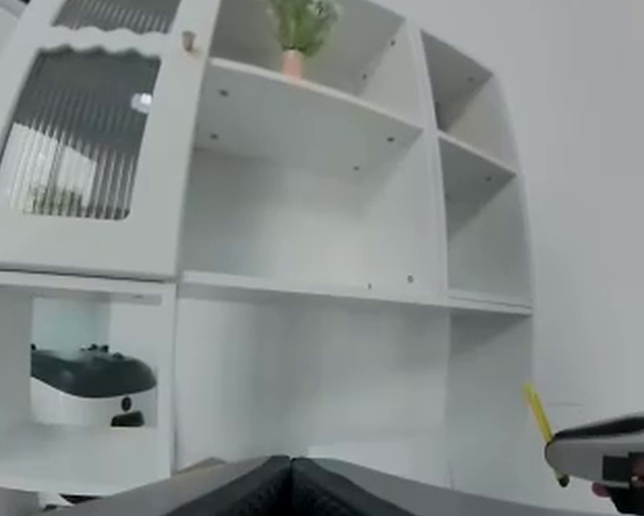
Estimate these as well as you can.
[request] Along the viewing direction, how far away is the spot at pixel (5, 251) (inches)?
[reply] 9.6 in, roughly.
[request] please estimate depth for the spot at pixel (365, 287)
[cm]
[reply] 68.4 cm or so.
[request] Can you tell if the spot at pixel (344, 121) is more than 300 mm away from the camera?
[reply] yes
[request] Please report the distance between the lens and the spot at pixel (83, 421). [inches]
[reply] 30.4 in.
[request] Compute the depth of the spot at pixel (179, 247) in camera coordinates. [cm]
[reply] 33.4 cm or so.
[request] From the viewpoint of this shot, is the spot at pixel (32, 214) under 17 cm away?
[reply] no
